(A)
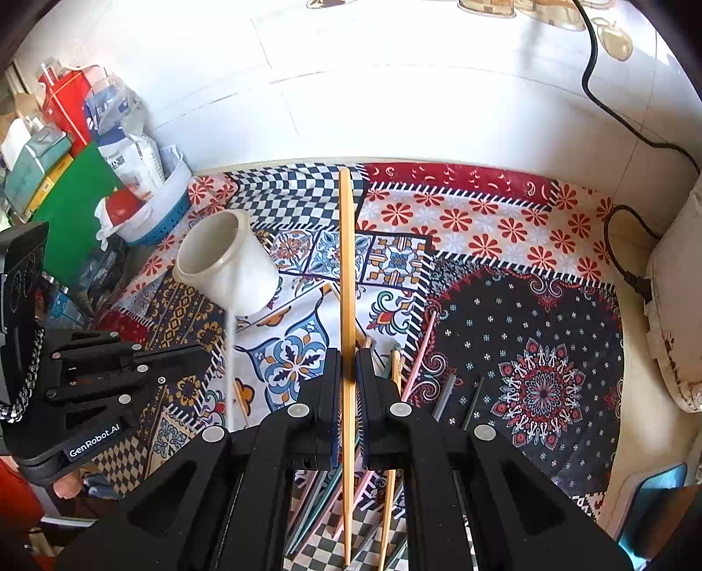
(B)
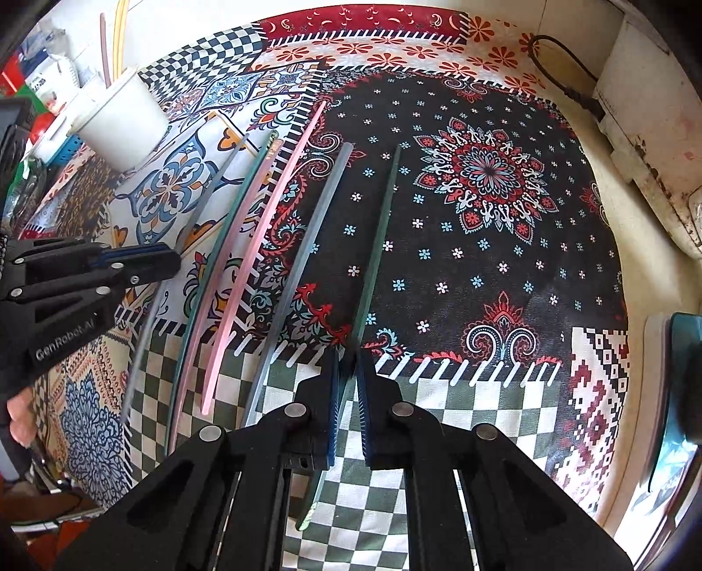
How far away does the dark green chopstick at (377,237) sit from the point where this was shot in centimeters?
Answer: 14.5 cm
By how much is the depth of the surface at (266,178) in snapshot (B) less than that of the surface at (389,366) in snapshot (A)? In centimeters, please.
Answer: 7.0 cm
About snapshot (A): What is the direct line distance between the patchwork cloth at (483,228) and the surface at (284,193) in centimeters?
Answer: 29.1 cm
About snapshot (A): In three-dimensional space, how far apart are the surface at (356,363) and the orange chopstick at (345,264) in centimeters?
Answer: 4.6 cm
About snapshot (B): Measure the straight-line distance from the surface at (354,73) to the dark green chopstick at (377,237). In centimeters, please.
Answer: 18.5 cm
